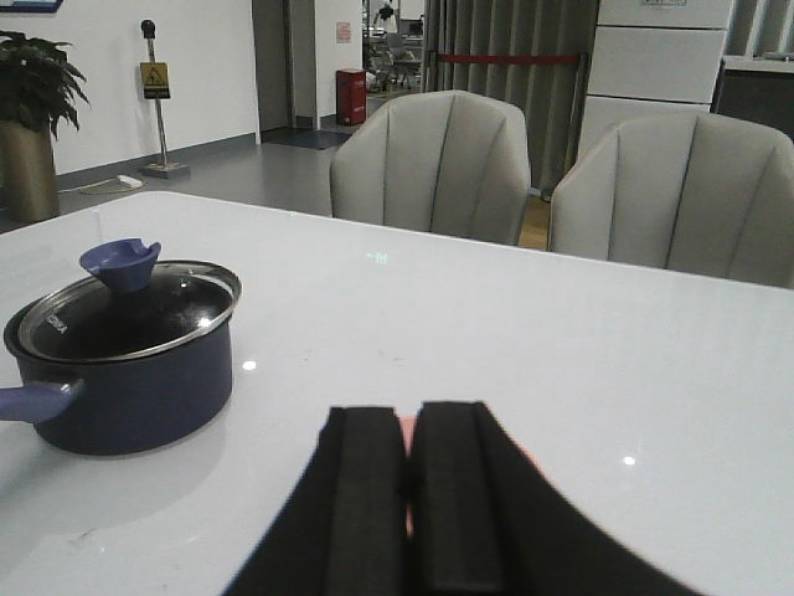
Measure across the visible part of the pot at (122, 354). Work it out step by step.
Real size ~ 17.1 cm
Edge pixels: (109, 453), (129, 238)
Size in the image = sqrt((129 - 109)**2 + (453 - 238)**2) = 216 px
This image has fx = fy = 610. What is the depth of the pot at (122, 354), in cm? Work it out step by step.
Depth = focal length * real size / size in the image = 610 * 17.1 / 216 = 48.3 cm
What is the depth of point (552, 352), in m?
0.646
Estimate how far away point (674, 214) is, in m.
1.268
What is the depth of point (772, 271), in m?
1.132
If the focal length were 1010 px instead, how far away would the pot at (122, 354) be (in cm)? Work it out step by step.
Depth = focal length * real size / size in the image = 1010 * 17.1 / 216 = 80.0 cm
